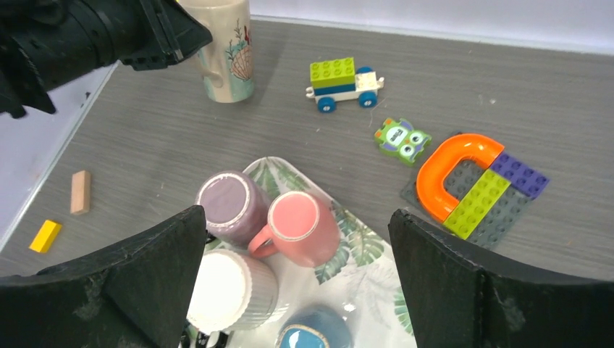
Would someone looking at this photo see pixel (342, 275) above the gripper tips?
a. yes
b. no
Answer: b.
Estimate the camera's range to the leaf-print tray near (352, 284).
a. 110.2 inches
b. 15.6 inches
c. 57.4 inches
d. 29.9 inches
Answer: b.
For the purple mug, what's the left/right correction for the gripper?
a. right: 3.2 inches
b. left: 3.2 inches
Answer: b.
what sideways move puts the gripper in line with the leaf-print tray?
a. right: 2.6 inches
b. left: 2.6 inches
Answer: a.
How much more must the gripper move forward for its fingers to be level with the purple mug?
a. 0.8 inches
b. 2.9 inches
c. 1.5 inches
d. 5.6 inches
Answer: d.
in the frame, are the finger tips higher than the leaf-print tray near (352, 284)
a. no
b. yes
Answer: b.
